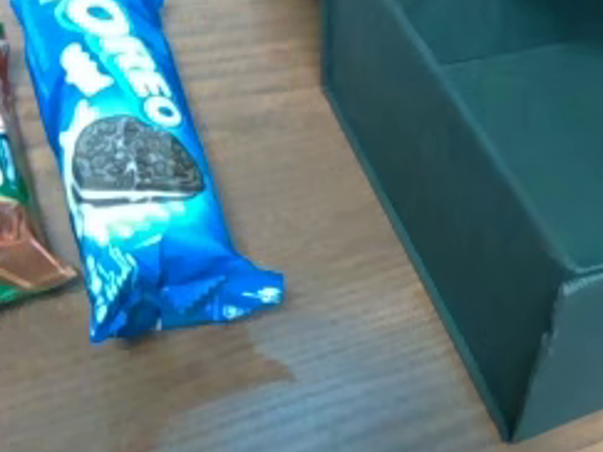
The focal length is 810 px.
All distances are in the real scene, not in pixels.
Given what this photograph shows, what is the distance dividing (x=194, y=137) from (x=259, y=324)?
2.59 inches

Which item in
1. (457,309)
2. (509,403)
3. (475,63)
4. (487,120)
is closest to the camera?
(509,403)

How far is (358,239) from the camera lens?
295 mm

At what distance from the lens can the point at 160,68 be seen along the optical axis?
305 millimetres

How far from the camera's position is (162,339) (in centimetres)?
27.0

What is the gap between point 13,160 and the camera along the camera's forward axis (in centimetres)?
29.8

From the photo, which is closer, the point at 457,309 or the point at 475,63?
the point at 457,309

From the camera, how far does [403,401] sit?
250 millimetres

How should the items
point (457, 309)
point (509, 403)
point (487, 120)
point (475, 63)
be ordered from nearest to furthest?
point (509, 403) < point (457, 309) < point (487, 120) < point (475, 63)

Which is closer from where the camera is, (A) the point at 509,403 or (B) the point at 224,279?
(A) the point at 509,403

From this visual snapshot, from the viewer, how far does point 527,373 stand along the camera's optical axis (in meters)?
0.21

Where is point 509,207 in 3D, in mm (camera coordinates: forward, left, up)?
(197, -52, 5)

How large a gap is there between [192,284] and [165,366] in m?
0.03

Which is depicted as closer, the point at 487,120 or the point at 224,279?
the point at 224,279

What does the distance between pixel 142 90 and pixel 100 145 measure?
3.0 centimetres

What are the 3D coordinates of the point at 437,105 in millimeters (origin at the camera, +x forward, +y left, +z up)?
(230, -39, 35)

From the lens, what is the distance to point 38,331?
27.6 cm

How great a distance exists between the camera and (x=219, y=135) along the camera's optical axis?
334 millimetres

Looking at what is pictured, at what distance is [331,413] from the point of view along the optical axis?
9.77 inches

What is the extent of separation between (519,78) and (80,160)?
0.19m

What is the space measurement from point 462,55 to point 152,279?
183 mm

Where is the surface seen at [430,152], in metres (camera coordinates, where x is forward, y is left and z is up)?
(0.245, -0.040, 0.022)

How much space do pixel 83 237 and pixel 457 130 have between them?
0.370 feet
